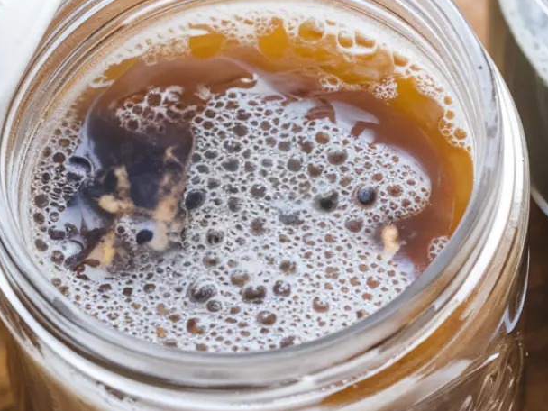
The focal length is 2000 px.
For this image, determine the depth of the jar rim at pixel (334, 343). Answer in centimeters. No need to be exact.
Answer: 29 centimeters.
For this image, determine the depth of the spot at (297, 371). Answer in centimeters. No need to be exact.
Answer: 30 centimeters.
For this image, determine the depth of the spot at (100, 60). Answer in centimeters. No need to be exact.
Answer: 36 centimeters.
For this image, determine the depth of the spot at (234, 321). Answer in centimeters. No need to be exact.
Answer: 33 centimeters.
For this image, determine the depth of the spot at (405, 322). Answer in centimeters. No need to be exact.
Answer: 30 centimeters.
